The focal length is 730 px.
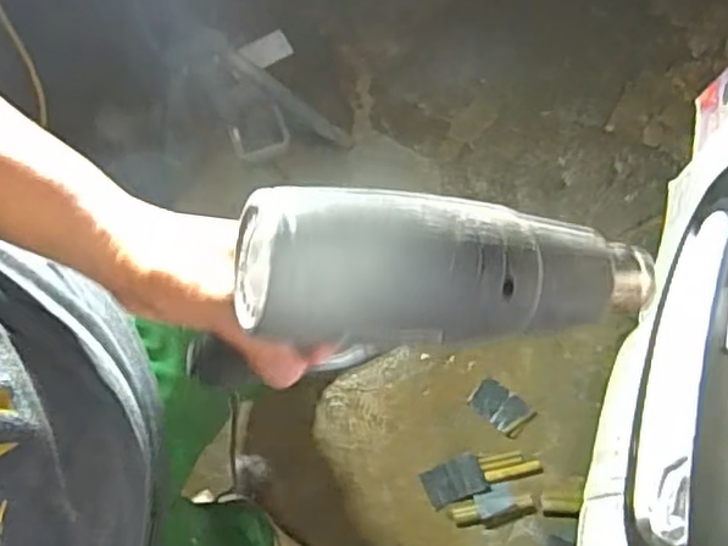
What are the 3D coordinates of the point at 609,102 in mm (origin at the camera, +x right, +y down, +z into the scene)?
(531, -369, 1561)

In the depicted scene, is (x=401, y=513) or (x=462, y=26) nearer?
(x=401, y=513)

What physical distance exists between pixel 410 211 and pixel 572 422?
113.4cm

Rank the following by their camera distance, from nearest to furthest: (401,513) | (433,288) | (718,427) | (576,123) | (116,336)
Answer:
(433,288), (116,336), (718,427), (401,513), (576,123)

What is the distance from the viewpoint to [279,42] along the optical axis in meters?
1.617

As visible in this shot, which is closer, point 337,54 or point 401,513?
point 401,513

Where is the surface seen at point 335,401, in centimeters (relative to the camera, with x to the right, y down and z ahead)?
(-5.4, 24.8, 141.1)

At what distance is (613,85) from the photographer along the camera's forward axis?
1.567m

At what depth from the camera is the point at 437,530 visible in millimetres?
1308

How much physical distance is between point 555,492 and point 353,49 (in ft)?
3.417

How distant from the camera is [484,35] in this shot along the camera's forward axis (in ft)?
5.387

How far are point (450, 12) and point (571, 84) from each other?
32.9 centimetres

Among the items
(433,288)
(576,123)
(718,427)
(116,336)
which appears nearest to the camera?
(433,288)

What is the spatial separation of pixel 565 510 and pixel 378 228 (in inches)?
44.15

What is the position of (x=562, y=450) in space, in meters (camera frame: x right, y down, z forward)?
(0.367, 0.327, 1.332)

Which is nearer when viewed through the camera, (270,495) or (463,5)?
(270,495)

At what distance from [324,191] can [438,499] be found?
43.28 inches

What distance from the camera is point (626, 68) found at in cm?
156.8

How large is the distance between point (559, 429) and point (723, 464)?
717 millimetres

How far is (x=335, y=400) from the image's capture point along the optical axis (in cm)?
141.2

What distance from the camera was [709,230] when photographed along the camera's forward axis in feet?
2.781

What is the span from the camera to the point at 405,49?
64.79 inches

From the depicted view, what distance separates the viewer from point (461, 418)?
1.353 metres
